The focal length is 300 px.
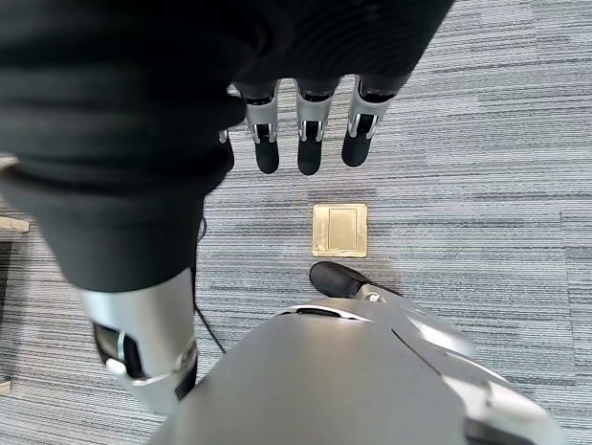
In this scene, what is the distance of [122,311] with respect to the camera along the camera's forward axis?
7.0 cm

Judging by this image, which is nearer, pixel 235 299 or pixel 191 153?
pixel 191 153

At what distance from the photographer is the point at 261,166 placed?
0.643ft

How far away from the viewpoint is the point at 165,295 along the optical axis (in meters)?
0.074

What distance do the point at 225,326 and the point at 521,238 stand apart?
1.901 ft

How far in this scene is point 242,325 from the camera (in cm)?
59.8

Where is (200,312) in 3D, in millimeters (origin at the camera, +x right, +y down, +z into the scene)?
(-203, 191, 622)

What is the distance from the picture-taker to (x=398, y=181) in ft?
1.965

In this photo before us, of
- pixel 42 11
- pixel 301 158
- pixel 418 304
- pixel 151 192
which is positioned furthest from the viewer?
pixel 418 304

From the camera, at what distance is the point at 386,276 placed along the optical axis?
1.886ft

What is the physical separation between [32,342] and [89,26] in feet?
3.087

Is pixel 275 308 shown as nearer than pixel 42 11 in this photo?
No

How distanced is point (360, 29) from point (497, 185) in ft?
1.998

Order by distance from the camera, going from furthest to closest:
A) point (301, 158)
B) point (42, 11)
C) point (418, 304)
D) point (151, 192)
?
point (418, 304) → point (301, 158) → point (151, 192) → point (42, 11)

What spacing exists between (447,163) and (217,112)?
61.7 cm

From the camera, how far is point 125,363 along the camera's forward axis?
0.246 ft

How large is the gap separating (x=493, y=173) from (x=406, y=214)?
17.0cm

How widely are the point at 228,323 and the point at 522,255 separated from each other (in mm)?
563

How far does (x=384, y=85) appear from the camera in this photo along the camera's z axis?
0.371 ft

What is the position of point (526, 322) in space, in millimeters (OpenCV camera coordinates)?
(399, 173, 532)

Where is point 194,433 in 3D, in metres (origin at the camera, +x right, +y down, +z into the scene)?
(-0.028, 0.059, 0.081)

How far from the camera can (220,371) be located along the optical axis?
0.114 m

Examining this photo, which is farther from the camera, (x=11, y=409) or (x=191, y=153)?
(x=11, y=409)
